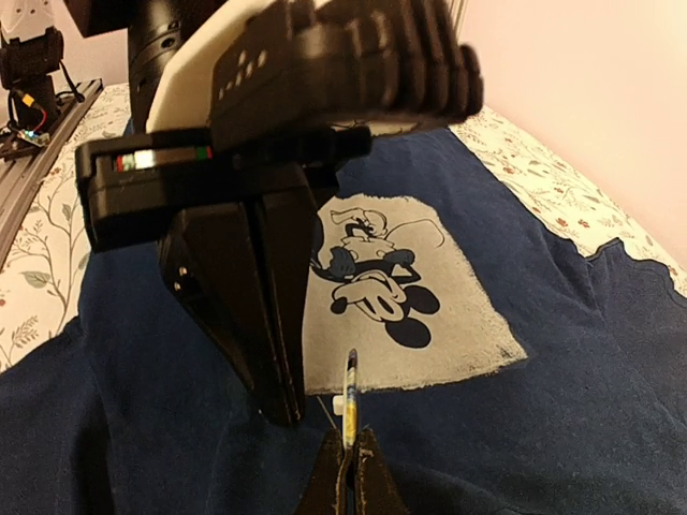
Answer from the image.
Depth of the brooch at pixel [349, 395] from the viewer? Round it.
Estimated at 9 cm.

If you measured from the camera, would the spot at [402, 415] or the spot at [305, 191] be closer?
The spot at [305, 191] is closer.

Is the spot at [45, 240] at a shallower depth than the spot at [634, 193]? Reply YES or NO.
YES

How far from the camera would you say the spot at [145, 309] is? Round it.
Roughly 19 cm from the viewpoint.

What is the distance between the camera and the spot at [542, 86]? Round it.
About 53 cm from the camera.

distance camera the spot at [393, 266]
Round it.
It's 25 cm away.

